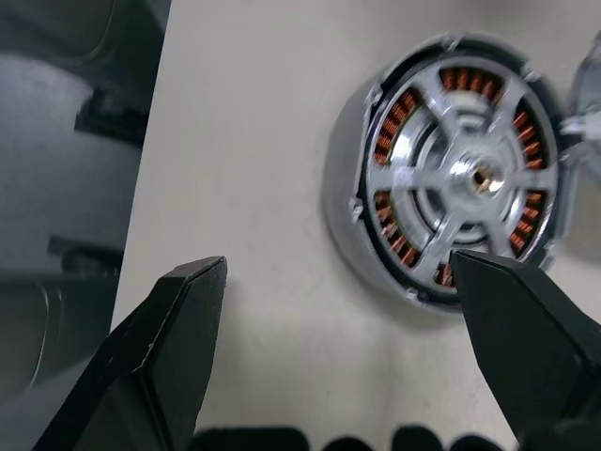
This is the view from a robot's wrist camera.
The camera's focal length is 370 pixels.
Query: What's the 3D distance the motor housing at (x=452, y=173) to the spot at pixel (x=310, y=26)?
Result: 71mm
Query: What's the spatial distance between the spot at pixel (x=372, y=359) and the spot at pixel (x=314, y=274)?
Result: 41mm
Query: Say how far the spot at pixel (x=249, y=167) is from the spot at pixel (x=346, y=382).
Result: 88mm
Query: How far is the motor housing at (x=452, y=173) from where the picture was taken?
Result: 121mm
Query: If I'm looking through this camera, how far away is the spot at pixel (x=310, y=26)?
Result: 130mm
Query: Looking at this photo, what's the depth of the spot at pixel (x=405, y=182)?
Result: 118mm
